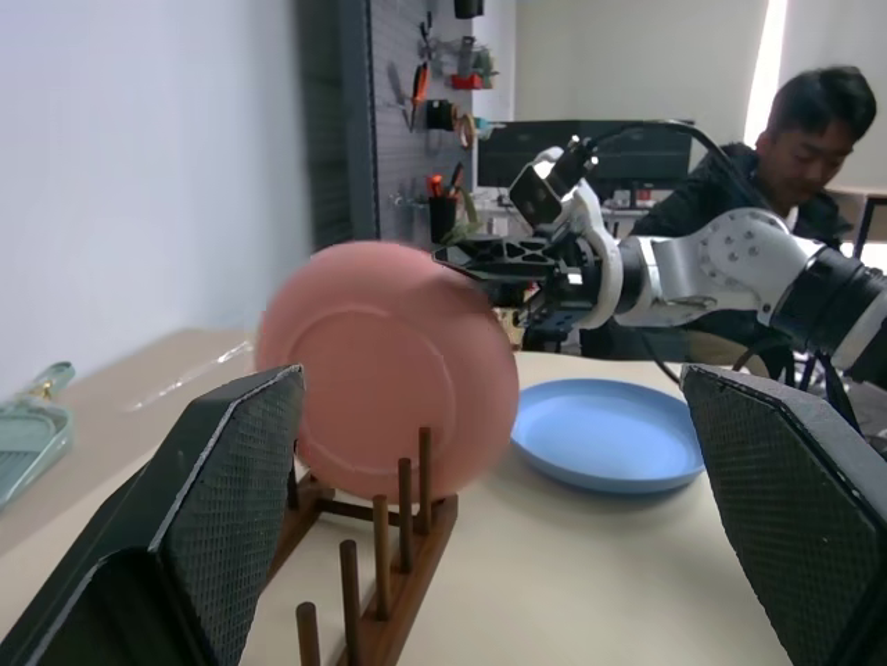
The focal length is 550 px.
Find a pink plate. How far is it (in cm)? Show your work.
Position in the image: (402, 347)
Edge pixels: (334, 247), (447, 493)
Span in the image = √((447 - 334)² + (493 - 247)²) = 271 px
Real span ≈ 17.5 cm
Distance = focal length × real span / span in the image = 550 × 17.5 / 271 = 35.5 cm
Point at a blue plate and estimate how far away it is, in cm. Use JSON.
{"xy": [602, 436], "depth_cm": 51.8}
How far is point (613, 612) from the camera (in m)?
0.32
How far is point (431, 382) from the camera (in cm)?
33.2
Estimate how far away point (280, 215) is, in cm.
105.7
